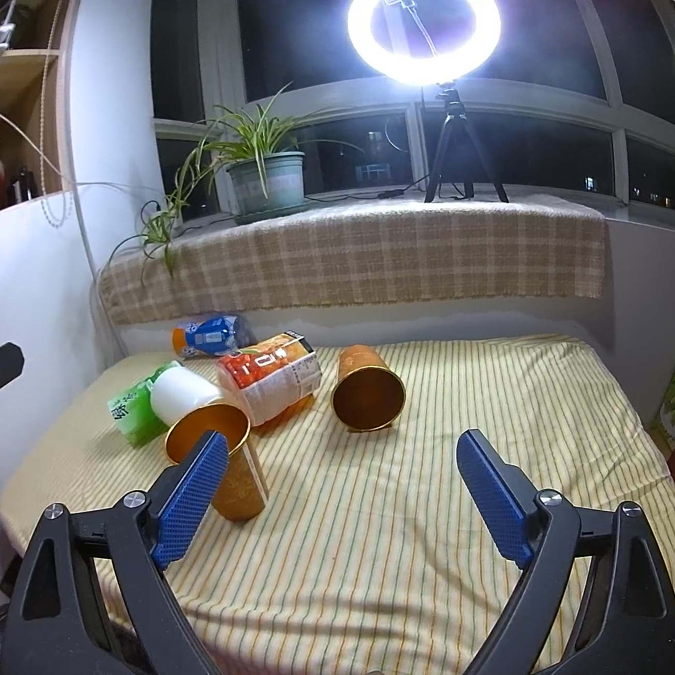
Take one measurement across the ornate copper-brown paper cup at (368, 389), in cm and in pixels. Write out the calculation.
Real size ≈ 6.9 cm
Endpoints: (337, 383), (405, 397)
Apparent size = sqrt((405 - 337)^2 + (397 - 383)^2) = 69 px
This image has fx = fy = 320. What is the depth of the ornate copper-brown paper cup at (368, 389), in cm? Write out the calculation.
Distance = focal length * real size / apparent size = 320 * 6.9 / 69 = 32.0 cm
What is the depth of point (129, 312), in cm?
55.1
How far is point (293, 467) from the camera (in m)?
0.284
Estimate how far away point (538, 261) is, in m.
0.380
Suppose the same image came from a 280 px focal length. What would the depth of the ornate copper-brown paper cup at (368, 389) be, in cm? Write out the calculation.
Distance = focal length * real size / apparent size = 280 * 6.9 / 69 = 28.0 cm
